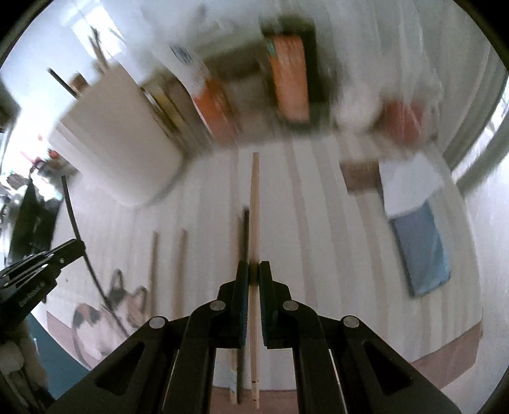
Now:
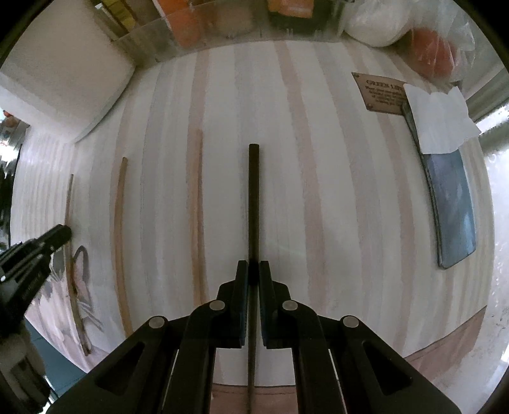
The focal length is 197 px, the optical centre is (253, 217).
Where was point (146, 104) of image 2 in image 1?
[197, 190]
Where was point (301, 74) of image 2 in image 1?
[303, 170]
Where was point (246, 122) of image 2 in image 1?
[268, 210]
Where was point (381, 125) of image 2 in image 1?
[358, 201]
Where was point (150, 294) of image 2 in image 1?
hidden
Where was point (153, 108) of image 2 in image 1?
[202, 194]
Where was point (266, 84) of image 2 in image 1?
[280, 181]
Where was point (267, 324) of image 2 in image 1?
on the gripper
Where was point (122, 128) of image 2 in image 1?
[178, 205]
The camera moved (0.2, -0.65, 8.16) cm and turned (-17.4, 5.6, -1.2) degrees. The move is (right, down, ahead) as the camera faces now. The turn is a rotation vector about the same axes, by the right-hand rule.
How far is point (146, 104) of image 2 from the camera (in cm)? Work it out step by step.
Match in image 1: (197, 190)
Lens distortion: too large to triangulate
Depth ≈ 13.9 cm
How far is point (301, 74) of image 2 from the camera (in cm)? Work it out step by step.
Match in image 1: (303, 170)
Lens distortion: too large to triangulate
Depth ≈ 12.4 cm
